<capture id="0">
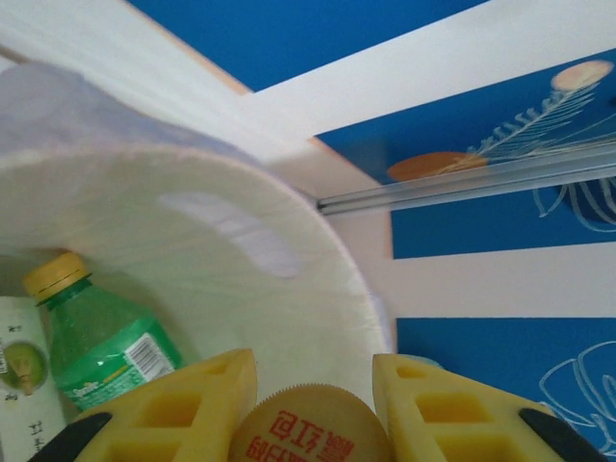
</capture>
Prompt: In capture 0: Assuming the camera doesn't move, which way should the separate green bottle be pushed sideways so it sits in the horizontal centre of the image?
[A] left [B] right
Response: B

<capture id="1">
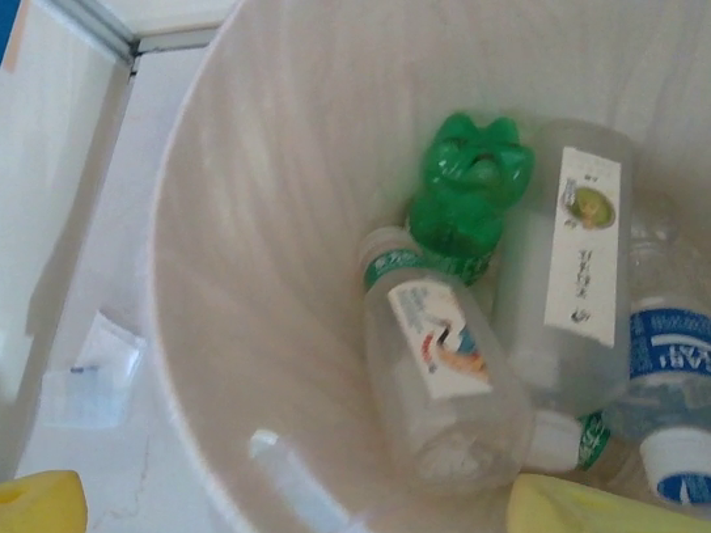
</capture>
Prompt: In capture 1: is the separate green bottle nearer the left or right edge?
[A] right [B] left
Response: A

